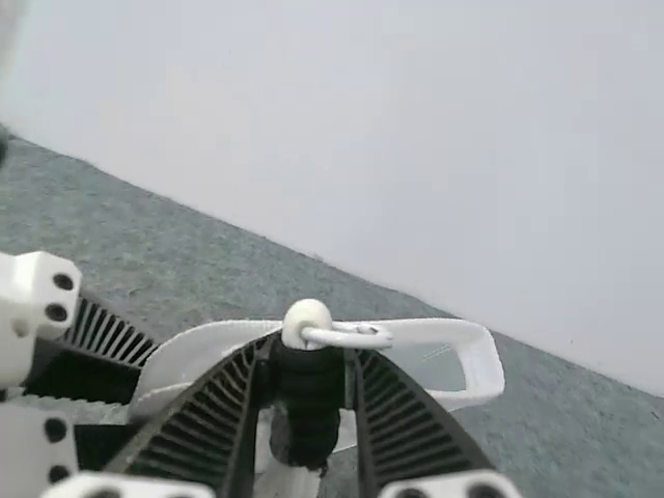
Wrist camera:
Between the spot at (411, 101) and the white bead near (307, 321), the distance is 420 millimeters.
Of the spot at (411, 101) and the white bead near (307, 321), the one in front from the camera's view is the white bead near (307, 321).
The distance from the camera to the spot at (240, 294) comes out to 454 millimeters.
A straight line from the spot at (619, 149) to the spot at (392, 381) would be 473 millimeters long.
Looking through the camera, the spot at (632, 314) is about 542 millimeters away.
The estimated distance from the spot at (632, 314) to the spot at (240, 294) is 444 millimeters.
